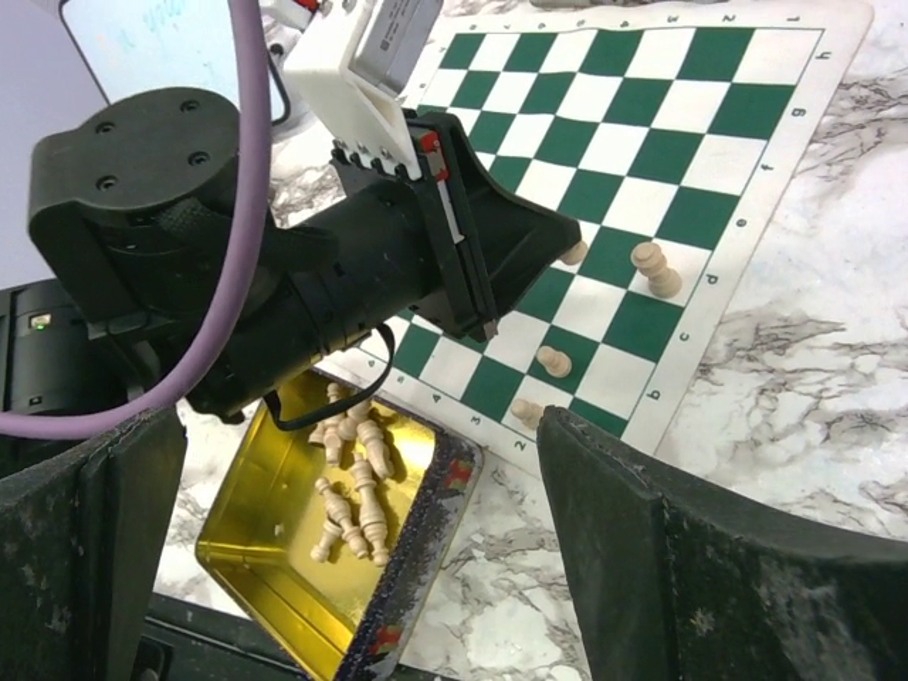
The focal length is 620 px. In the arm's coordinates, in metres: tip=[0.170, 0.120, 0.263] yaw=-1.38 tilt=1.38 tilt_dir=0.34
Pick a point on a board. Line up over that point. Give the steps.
Board: pixel (640, 109)
Going straight down, the gripper lands at: (658, 544)
Gap right in the image ≈ 0.046 m (measured in the arm's xy plane; from this camera angle, the point appears left of the landing spot)
Gap up in the image ≈ 0.279 m
Image right, in the arm's axes = (cos(yaw), sin(yaw)) = (cos(-1.38), sin(-1.38)) = (0.190, -0.982)
Image up, in the arm's axes = (-sin(yaw), cos(yaw)) = (0.982, 0.190)
Move = gap right * image right + gap up * image up = 0.046 * (0.190, -0.982) + 0.279 * (0.982, 0.190) = (0.283, 0.008) m
New position = tip + move = (0.170, 0.120) + (0.283, 0.008) = (0.453, 0.128) m
Length of the move = sqrt(0.283^2 + 0.008^2) = 0.283 m
Lined up to begin with (within 0.02 m)? 0.283 >= 0.02, so no
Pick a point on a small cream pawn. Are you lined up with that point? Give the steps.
Small cream pawn: pixel (369, 436)
Going straight down, the gripper lands at: (658, 544)
Gap right in the image ≈ -0.177 m
Gap up in the image ≈ 0.089 m
Image right, in the arm's axes = (cos(yaw), sin(yaw)) = (cos(-1.38), sin(-1.38)) = (0.190, -0.982)
Image up, in the arm's axes = (-sin(yaw), cos(yaw)) = (0.982, 0.190)
Move = gap right * image right + gap up * image up = -0.177 * (0.190, -0.982) + 0.089 * (0.982, 0.190) = (0.054, 0.191) m
New position = tip + move = (0.170, 0.120) + (0.054, 0.191) = (0.224, 0.311) m
Length of the move = sqrt(0.054^2 + 0.191^2) = 0.198 m
Lined up (within 0.02 m)? 0.198 >= 0.02, so no
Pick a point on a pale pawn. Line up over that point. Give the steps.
Pale pawn: pixel (336, 504)
Going straight down, the gripper lands at: (658, 544)
Gap right in the image ≈ -0.207 m
Gap up in the image ≈ 0.044 m
Image right, in the arm's axes = (cos(yaw), sin(yaw)) = (cos(-1.38), sin(-1.38)) = (0.190, -0.982)
Image up, in the arm's axes = (-sin(yaw), cos(yaw)) = (0.982, 0.190)
Move = gap right * image right + gap up * image up = -0.207 * (0.190, -0.982) + 0.044 * (0.982, 0.190) = (0.004, 0.212) m
New position = tip + move = (0.170, 0.120) + (0.004, 0.212) = (0.174, 0.332) m
Length of the move = sqrt(0.004^2 + 0.212^2) = 0.212 m
Lined up to begin with (within 0.02 m)? 0.212 >= 0.02, so no
